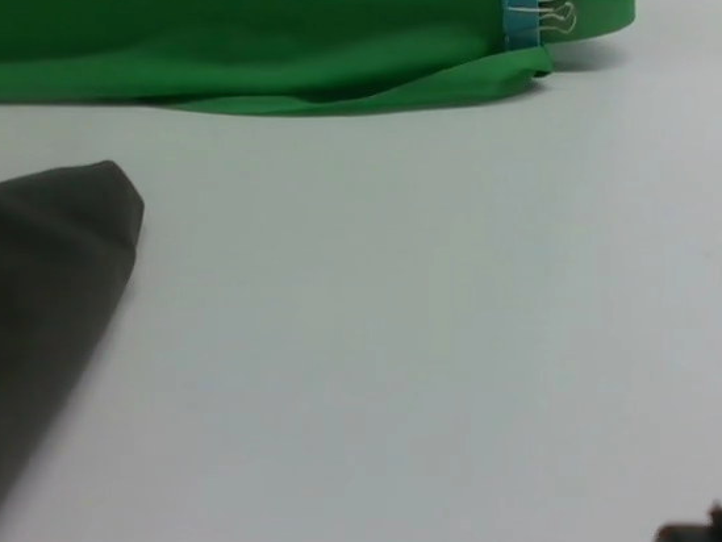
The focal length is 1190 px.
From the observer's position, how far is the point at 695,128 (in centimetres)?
62.0

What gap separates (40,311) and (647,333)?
0.230 m

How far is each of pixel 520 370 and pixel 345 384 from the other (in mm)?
65

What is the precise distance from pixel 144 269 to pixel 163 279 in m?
0.013

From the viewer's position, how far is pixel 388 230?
0.536m

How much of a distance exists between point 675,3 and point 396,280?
394 millimetres

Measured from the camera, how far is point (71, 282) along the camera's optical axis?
461 millimetres

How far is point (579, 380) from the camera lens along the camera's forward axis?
0.436m

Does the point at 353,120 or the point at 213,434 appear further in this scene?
the point at 353,120

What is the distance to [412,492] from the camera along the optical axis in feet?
1.261

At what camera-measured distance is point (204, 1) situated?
2.170 feet

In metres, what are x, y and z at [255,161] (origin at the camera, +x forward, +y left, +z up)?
(0.603, 0.053, 0.056)

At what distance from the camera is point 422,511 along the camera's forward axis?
0.377 m

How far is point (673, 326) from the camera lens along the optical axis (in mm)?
463

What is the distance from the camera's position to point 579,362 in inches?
17.55

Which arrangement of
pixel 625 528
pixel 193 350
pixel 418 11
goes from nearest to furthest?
pixel 625 528, pixel 193 350, pixel 418 11

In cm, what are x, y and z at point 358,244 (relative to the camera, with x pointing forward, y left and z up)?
(52.7, 0.1, 1.2)

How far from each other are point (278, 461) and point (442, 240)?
16.2 centimetres

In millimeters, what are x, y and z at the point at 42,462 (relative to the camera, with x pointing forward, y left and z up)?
(402, 108, -65)

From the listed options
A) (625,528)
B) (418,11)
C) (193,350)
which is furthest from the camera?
(418,11)

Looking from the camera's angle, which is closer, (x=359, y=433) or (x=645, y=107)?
(x=359, y=433)

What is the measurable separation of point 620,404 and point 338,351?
0.351 feet

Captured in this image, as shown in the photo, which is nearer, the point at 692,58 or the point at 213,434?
the point at 213,434
